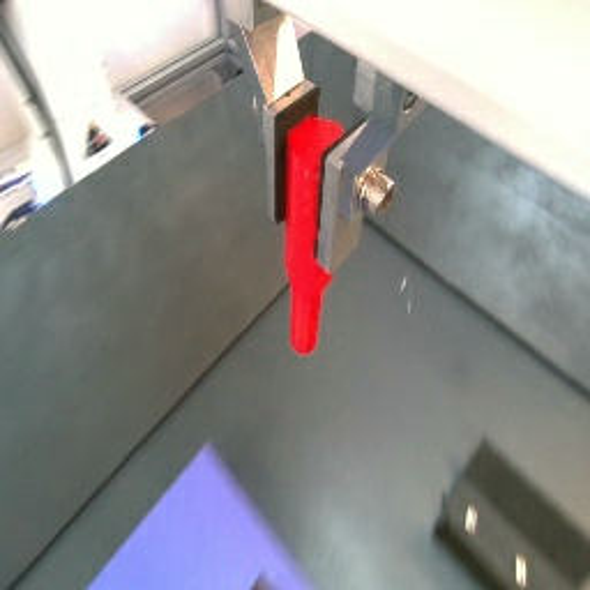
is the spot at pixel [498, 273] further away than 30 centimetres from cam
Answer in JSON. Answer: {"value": true}
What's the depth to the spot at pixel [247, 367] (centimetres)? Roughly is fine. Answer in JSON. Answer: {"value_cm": 45}
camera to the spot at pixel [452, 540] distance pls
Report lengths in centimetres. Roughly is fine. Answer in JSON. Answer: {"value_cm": 33}
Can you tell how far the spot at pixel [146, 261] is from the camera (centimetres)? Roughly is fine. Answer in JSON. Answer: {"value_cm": 40}
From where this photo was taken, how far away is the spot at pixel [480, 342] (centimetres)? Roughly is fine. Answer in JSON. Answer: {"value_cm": 47}
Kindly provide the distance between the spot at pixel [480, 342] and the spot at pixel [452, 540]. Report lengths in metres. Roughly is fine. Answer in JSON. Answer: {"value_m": 0.21}
